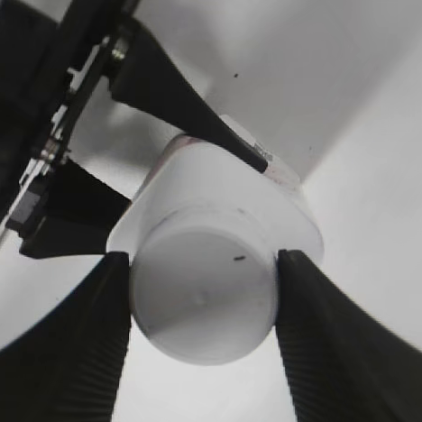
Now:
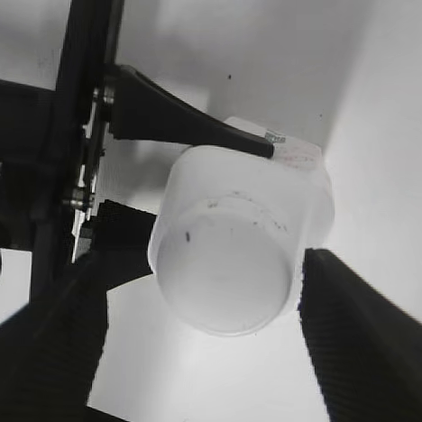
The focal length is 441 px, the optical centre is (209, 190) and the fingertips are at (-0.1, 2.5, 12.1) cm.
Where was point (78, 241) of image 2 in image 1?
[25, 194]
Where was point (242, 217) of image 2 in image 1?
[237, 236]
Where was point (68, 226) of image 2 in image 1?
[18, 174]
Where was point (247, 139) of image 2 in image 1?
[246, 148]
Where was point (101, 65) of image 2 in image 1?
[118, 12]
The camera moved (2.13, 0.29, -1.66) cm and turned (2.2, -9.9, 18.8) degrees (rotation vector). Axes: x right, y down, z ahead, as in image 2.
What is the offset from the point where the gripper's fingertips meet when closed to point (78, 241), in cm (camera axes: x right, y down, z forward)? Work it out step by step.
Match in image 1: (25, 194)
Lens distortion: small
Corrected for the turn = (25, 194) rotated by (-2.2, 9.9, -18.8) degrees = (121, 254)
Disparity in x = 121 - 78 = 43 px
Pixels from centre = 121 - 209 = -88 px
Depth = (focal length * move right - pixels from centre * move ahead) / disparity = (441 * 2.13 - (-88) * (-1.66)) / 43 = (939.33 - 146.08) / 43 = 793.25 / 43 = 18.4 cm
Right of the camera = (x - centre x) * depth / focal length = (78 - 209) * 18.4 / 441 = -5.5 cm
Down from the camera = (y - centre y) * depth / focal length = (241 - 190) * 18.4 / 441 = 2.1 cm
From the fingertips = (right, down, depth) - fingertips = (-5.5, 2.1, 18.4) - (-0.1, 2.5, 12.1) = (-5.4, -0.4, 6.3) cm
Between the fingers? no
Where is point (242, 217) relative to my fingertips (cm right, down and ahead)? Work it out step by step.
Match in image 1: (237, 236)
Lens distortion: small
Corrected for the turn = (237, 236) rotated by (-2.2, 9.9, -18.8) degrees = (331, 230)
Disparity in x = 331 - 242 = 89 px
Pixels from centre = 331 - 209 = 122 px
Depth = (focal length * move right - pixels from centre * move ahead) / disparity = (441 * 2.13 - 122 * (-1.66)) / 89 = (939.33 - (-202.52)) / 89 = 1141.85 / 89 = 12.8 cm
Right of the camera = (x - centre x) * depth / focal length = (242 - 209) * 12.8 / 441 = 1.0 cm
Down from the camera = (y - centre y) * depth / focal length = (217 - 190) * 12.8 / 441 = 0.8 cm
From the fingertips = (right, down, depth) - fingertips = (1.0, 0.8, 12.8) - (-0.1, 2.5, 12.1) = (1.1, -1.7, 0.7) cm
Between the fingers? maybe
